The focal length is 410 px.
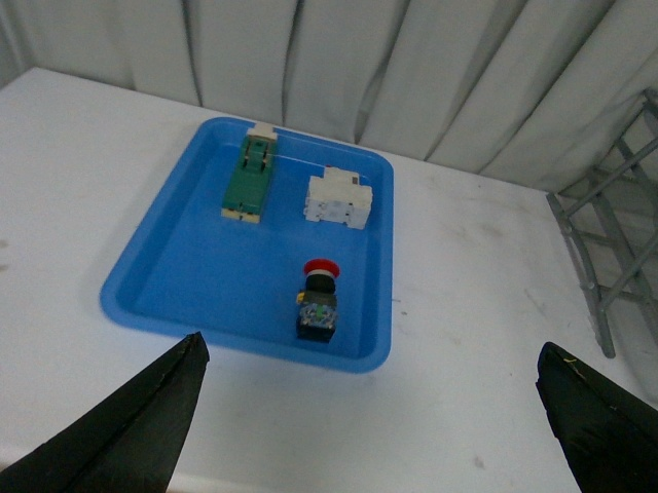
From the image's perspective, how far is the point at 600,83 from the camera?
48.2cm

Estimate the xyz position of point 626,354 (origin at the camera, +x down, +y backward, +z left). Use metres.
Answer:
(0.118, -0.468, -0.343)

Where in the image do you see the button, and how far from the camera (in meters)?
(318, 302), 0.384 meters

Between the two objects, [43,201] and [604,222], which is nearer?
[43,201]

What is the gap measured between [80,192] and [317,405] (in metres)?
0.352

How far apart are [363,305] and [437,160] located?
30.2cm

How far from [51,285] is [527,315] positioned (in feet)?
1.648

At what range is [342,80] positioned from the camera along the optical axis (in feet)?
1.732

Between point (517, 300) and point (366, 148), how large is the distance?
302mm

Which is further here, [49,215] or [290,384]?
[49,215]

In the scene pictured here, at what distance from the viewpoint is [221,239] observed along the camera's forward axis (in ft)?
1.481

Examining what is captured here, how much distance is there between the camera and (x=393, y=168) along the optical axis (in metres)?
0.603

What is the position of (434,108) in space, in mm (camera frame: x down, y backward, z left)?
(-192, -545, -141)

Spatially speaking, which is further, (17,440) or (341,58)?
(341,58)

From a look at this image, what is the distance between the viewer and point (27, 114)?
524 mm

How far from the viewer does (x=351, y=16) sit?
46.3 cm

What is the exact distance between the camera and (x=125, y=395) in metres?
0.075

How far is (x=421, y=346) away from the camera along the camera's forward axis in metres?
0.419
